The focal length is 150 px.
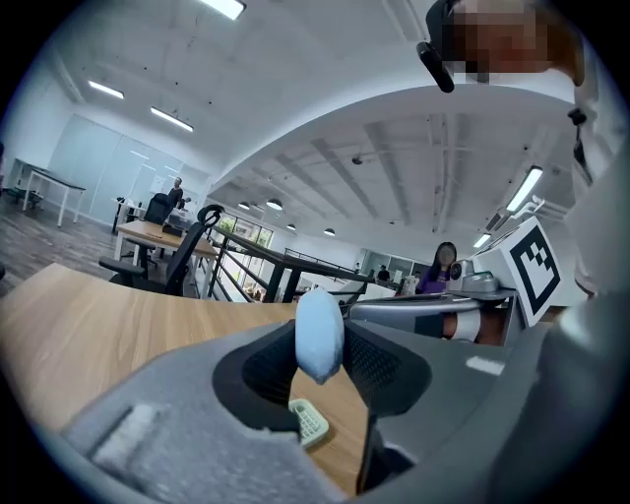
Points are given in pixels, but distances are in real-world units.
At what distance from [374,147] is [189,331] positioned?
11.103ft

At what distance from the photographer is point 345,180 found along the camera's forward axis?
4.089 m

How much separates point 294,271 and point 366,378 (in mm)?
929

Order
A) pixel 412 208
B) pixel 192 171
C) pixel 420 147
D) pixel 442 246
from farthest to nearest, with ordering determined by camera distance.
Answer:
pixel 412 208
pixel 192 171
pixel 420 147
pixel 442 246

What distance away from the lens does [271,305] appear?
70.1 cm

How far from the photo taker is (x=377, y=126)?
212.2cm

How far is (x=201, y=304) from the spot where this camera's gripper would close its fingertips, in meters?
0.564

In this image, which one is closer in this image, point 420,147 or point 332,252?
point 420,147

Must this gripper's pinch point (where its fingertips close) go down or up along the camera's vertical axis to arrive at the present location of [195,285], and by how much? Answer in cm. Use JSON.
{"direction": "down", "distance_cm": 49.8}

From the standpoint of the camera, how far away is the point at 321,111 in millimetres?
1024

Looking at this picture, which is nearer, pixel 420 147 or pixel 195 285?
pixel 195 285

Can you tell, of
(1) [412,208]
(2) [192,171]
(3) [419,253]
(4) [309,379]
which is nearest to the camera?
(4) [309,379]

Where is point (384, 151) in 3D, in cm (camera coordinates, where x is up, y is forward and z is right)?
(193.6, 249.4, 134.6)

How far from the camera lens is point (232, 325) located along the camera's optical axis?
0.421m

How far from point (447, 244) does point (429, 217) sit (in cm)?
409.9

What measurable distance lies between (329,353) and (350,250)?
611.7 cm

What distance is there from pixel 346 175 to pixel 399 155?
166.9cm

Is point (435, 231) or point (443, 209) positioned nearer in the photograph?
point (443, 209)

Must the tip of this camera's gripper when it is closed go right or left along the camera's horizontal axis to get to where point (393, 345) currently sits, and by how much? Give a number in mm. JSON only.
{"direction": "right", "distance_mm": 29}

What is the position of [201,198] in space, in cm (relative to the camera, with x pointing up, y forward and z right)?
(148.9, 364.4, -340.9)

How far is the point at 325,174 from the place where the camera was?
14.185 feet

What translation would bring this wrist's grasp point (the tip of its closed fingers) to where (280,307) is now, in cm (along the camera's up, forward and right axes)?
(-25.0, 61.2, -19.5)

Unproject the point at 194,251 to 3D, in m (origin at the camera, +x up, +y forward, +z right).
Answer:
(-0.027, 1.128, -1.105)

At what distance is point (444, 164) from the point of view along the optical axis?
193.6 cm

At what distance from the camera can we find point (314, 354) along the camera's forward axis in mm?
74

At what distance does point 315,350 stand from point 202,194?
521.5 cm

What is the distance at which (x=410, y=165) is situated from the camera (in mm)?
2688
